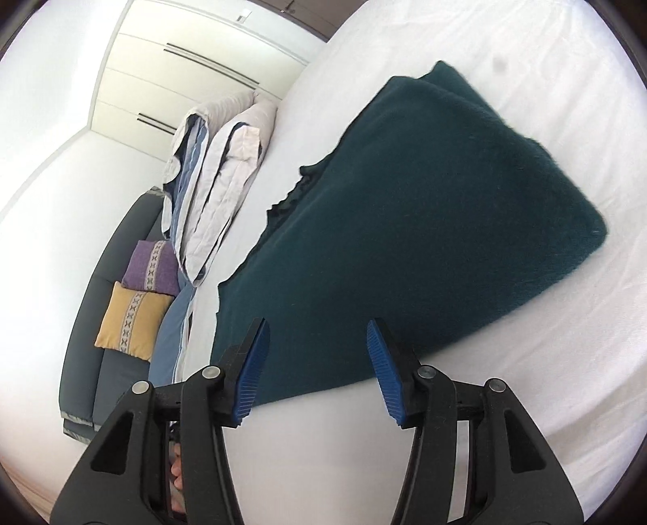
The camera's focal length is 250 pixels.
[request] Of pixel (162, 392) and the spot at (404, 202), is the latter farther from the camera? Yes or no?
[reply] yes
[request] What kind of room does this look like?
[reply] A bedroom
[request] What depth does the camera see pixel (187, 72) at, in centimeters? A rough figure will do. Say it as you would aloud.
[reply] one hundred forty-seven centimetres
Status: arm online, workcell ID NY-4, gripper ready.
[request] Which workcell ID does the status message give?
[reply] The workcell ID is NY-4.
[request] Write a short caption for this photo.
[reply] A gripper reaches toward a folded dark green cloth on a white bed.
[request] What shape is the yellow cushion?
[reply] Roughly square
